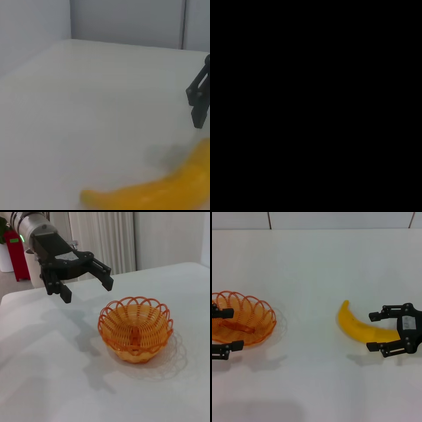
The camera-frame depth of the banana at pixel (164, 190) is 428 mm.
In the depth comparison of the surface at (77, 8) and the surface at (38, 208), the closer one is the surface at (38, 208).
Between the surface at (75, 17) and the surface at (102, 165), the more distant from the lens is the surface at (75, 17).
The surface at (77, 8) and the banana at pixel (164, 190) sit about 641 mm from each other.
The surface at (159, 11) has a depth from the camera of 931 mm.
